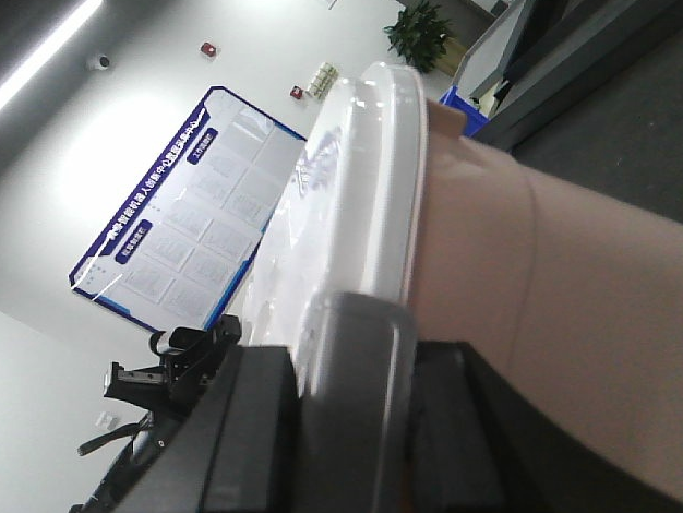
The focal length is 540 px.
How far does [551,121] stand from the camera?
0.886m

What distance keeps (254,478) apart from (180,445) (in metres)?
0.015

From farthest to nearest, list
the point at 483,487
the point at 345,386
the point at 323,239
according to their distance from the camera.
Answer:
the point at 323,239 > the point at 345,386 > the point at 483,487

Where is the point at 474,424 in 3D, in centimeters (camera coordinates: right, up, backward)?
(2.1, -2.6, -8.6)

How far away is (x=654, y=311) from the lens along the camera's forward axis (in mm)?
153

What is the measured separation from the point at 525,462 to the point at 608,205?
11.7 cm

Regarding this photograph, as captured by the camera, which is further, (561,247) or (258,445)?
(561,247)

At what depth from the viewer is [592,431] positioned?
0.474 feet

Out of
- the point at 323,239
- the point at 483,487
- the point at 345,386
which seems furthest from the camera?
the point at 323,239

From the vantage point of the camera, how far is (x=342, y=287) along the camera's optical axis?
0.369 feet

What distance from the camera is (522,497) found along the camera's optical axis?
73mm

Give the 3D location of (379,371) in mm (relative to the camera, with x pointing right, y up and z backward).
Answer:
(7, -21, -101)

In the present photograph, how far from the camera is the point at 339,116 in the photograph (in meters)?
0.147

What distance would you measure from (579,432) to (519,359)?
0.025 m

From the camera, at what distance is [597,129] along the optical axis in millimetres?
754

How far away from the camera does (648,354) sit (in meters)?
0.150

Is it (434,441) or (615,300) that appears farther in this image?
(615,300)

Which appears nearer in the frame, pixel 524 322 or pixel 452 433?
pixel 452 433

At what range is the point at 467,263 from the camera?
0.438 feet

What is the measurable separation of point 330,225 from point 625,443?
98 millimetres

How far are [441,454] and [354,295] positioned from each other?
0.038 m

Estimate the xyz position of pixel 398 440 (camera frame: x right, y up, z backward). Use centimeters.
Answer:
(1.0, -3.2, -9.6)
